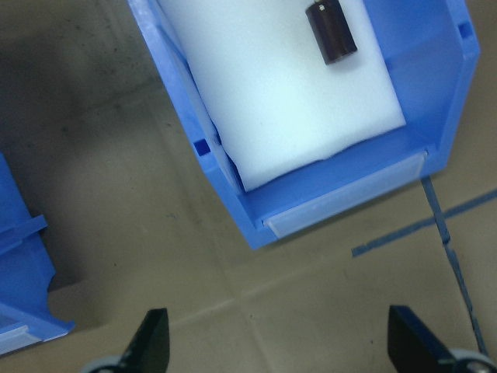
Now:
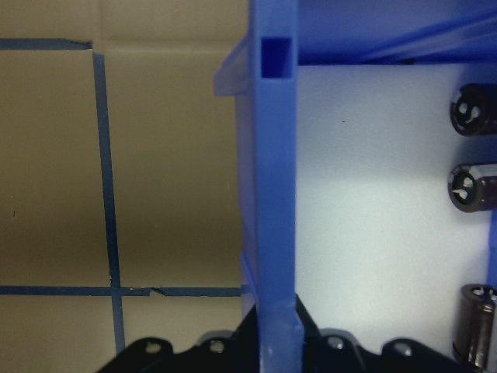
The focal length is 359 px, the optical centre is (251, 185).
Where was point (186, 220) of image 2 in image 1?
out of view
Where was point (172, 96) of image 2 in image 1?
out of view
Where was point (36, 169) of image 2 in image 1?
out of view
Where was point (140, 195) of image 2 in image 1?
out of view
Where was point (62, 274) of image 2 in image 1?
out of view
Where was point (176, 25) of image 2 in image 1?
[97, 344]
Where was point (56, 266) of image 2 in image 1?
out of view
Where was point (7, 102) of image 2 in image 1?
out of view
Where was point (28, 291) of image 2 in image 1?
out of view
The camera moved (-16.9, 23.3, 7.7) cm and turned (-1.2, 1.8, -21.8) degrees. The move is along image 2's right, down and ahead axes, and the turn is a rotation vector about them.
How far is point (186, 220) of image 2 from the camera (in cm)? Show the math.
Same point in image 1: out of view, so can't triangulate
Depth ≈ 35.2 cm
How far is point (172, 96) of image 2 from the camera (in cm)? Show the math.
Same point in image 1: out of view, so can't triangulate
Depth ≈ 33.1 cm
